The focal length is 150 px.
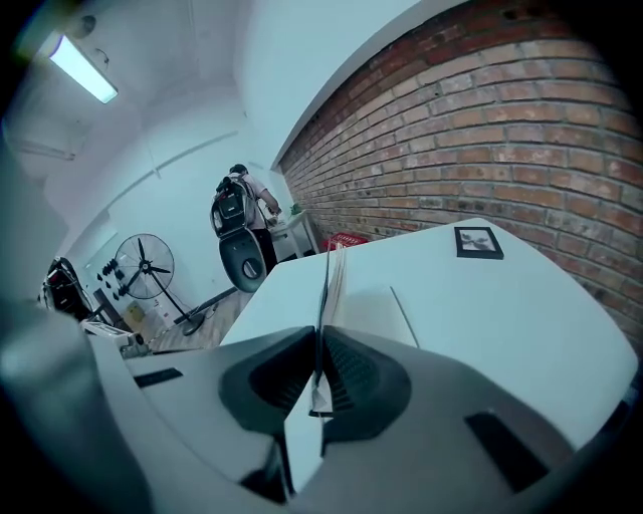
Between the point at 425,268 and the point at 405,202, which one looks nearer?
the point at 425,268

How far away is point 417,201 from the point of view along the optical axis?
58.8 centimetres

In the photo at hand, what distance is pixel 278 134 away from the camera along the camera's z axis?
3.567 ft

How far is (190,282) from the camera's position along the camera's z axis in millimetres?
1798

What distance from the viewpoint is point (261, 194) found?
3.739ft

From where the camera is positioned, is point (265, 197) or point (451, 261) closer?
point (451, 261)

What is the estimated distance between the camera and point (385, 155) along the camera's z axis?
0.601 meters

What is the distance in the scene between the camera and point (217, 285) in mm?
2013

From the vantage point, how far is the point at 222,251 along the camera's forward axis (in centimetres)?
101.3

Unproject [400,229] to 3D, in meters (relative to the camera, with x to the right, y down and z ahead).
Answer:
(0.414, -0.132, 0.750)

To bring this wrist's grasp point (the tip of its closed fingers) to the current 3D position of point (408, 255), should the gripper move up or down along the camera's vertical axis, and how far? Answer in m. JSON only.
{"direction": "up", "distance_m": 0.049}

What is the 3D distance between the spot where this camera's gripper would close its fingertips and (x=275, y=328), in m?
0.242

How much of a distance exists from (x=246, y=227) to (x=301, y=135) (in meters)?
0.892

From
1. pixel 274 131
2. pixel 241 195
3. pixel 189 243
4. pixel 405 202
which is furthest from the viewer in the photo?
pixel 189 243

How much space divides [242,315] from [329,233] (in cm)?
129.2

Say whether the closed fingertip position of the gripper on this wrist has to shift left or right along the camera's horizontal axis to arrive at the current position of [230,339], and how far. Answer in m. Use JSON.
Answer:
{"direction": "left", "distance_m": 0.214}

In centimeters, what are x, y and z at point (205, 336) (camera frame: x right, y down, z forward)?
(-139.8, 98.9, 140.8)

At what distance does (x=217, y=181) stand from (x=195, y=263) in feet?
3.899

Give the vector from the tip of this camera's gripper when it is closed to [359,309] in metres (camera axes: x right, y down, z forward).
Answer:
(0.077, 0.054, 0.172)

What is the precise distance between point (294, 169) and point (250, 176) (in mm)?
630

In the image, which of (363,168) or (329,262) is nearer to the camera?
(329,262)

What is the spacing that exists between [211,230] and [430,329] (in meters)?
2.378

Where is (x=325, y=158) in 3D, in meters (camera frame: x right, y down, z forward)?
(0.017, -0.697, 0.991)

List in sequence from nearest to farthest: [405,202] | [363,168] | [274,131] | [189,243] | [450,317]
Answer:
[450,317] → [405,202] → [363,168] → [274,131] → [189,243]

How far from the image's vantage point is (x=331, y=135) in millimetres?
812

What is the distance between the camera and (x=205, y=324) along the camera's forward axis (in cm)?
162.3

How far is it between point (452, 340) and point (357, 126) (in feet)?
2.982
